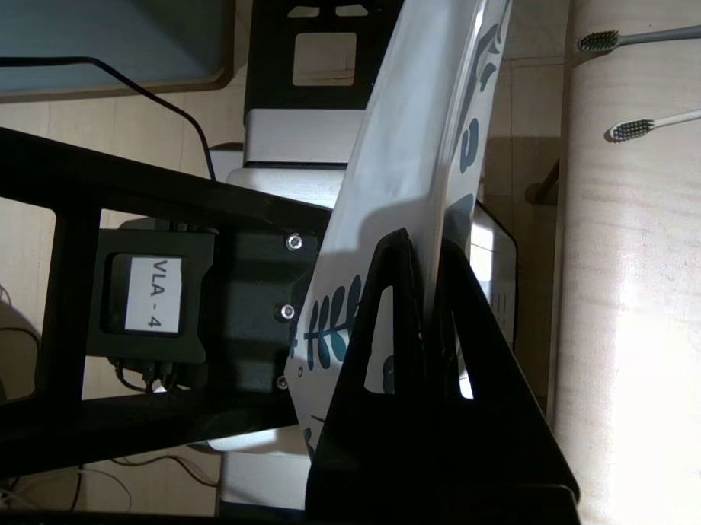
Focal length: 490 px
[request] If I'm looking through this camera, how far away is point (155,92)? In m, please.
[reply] The distance from the camera to point (155,92) is 1.428 meters.
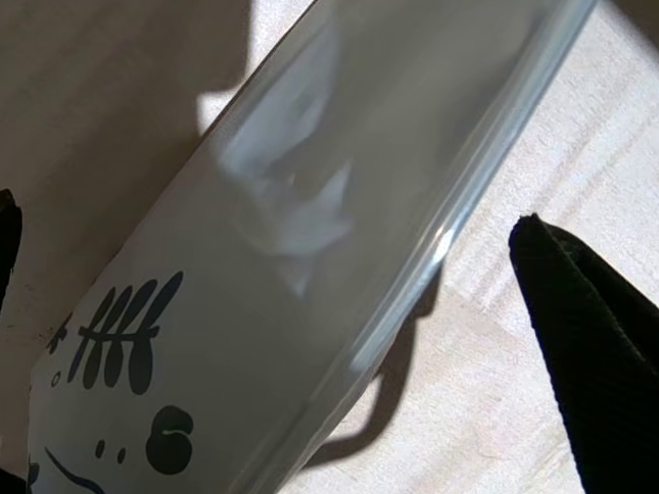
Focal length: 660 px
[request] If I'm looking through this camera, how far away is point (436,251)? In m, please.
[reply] The distance from the camera to point (436,251) is 0.094 meters.
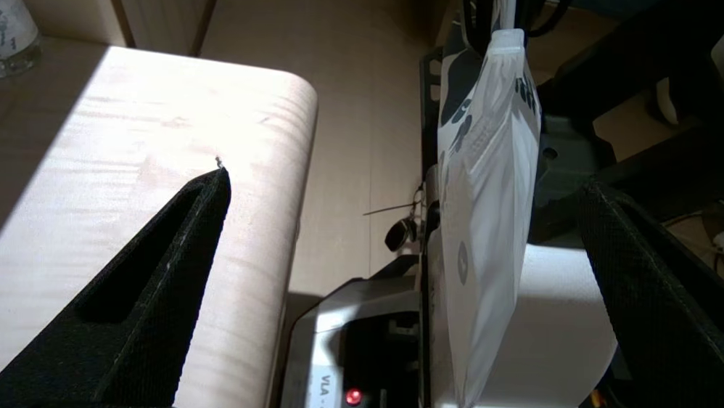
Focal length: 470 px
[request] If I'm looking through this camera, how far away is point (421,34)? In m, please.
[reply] The distance from the camera to point (421,34) is 1.769 meters.
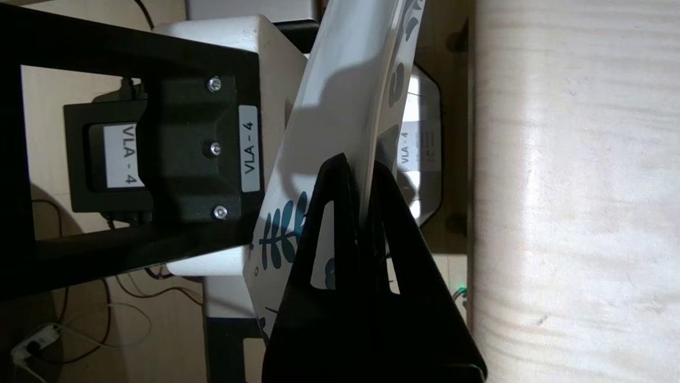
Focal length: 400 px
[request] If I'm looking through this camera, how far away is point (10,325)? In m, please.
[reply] The distance from the camera to point (10,325) is 1.332 meters.
